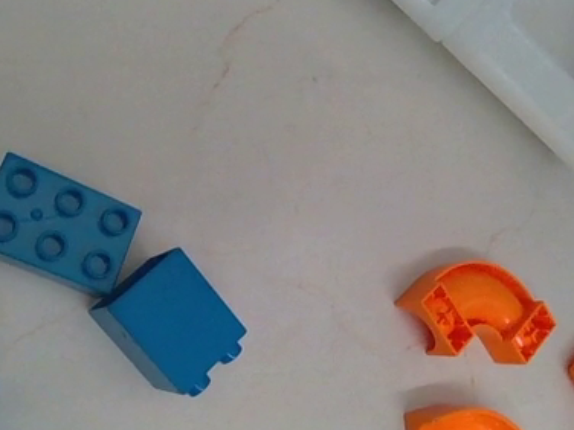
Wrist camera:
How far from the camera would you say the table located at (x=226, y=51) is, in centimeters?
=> The distance from the camera to the table located at (x=226, y=51) is 26 centimeters.
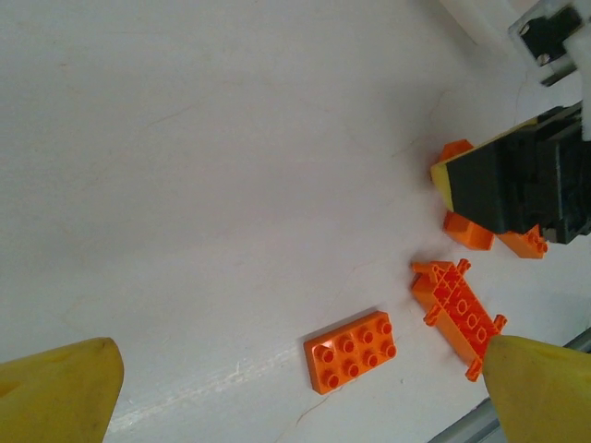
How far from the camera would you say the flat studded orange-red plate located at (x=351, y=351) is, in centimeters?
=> The distance from the camera to the flat studded orange-red plate located at (x=351, y=351) is 23 centimeters.
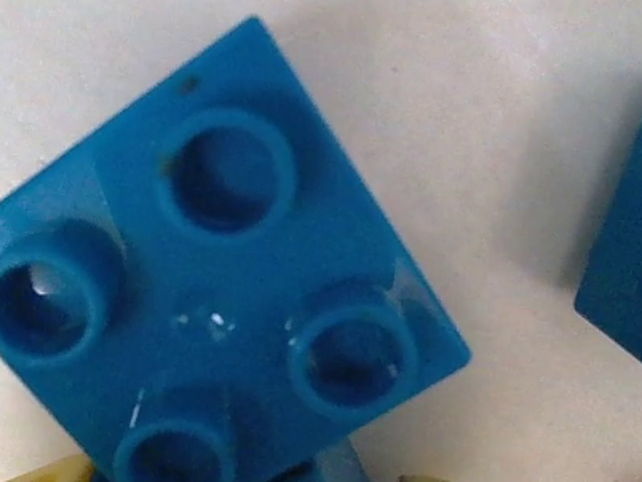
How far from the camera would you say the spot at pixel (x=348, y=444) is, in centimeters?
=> The distance from the camera to the spot at pixel (x=348, y=444) is 9 centimeters.
